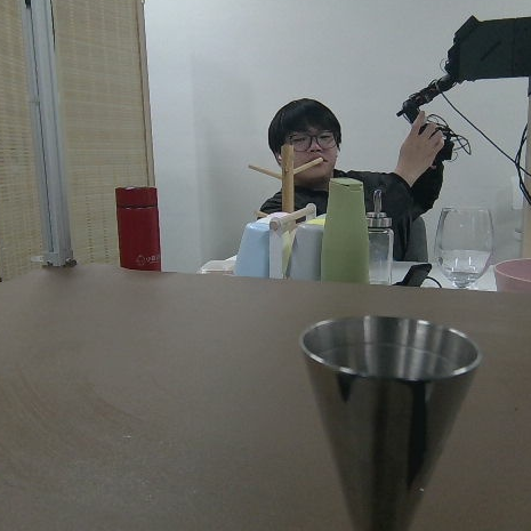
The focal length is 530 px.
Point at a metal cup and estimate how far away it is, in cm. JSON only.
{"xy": [375, 431], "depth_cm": 12.9}
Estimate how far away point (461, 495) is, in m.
0.264
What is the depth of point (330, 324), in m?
0.157
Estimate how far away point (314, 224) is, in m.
0.823
